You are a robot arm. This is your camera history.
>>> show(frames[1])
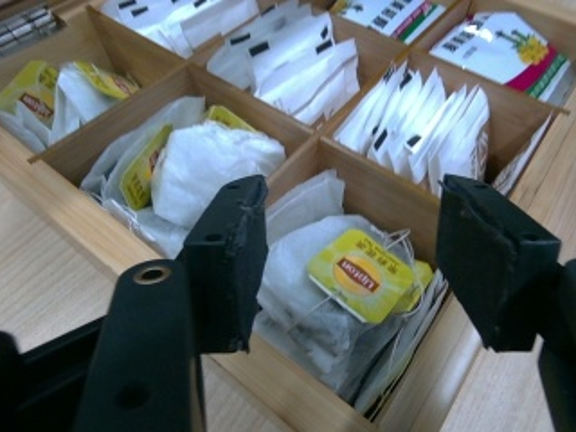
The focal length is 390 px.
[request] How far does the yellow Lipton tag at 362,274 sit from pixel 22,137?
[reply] 14.7 centimetres
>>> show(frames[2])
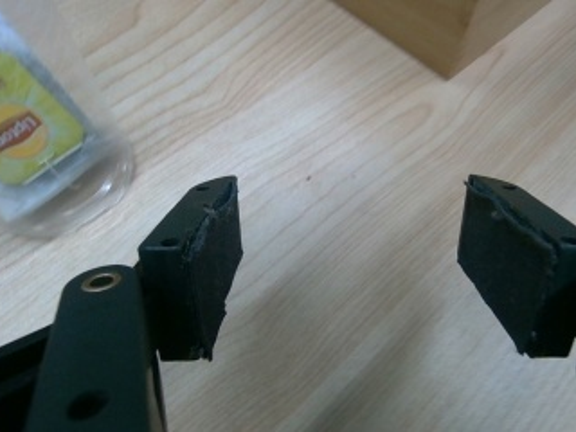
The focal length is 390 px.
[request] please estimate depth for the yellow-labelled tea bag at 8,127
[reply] 11.9 centimetres
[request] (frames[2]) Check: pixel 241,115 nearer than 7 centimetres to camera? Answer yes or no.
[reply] no
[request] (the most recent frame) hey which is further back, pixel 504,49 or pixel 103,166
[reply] pixel 504,49
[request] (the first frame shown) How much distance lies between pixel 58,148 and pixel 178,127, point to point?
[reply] 4.1 centimetres
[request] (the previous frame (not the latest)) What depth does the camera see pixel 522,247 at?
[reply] 6.2 centimetres
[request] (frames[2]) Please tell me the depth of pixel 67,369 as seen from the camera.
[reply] 5.5 centimetres
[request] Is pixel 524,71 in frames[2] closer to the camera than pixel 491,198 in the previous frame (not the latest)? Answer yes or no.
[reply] no
